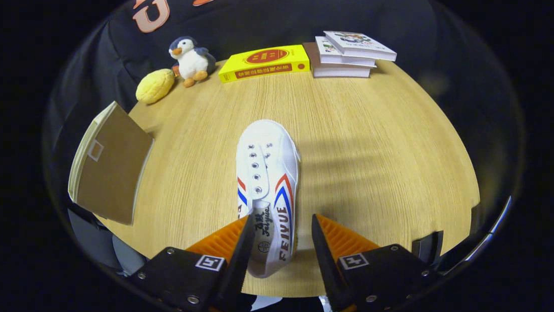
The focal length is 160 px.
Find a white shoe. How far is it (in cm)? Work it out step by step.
Position in the image: (267, 185)
Edge pixels: (237, 199), (295, 197)
Apparent span = √((295 - 237)² + (199 - 197)²) = 58 px
True span ≈ 6.4 cm
Distance = focal length × true span / apparent span = 160 × 6.4 / 58 = 17.7 cm
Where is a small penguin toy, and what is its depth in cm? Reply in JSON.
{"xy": [190, 60], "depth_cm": 41.6}
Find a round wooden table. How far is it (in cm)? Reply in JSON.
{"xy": [367, 165], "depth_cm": 23.4}
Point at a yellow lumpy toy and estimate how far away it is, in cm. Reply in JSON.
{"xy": [155, 86], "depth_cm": 42.1}
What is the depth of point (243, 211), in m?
0.160
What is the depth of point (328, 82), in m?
0.365
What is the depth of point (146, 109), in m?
0.471
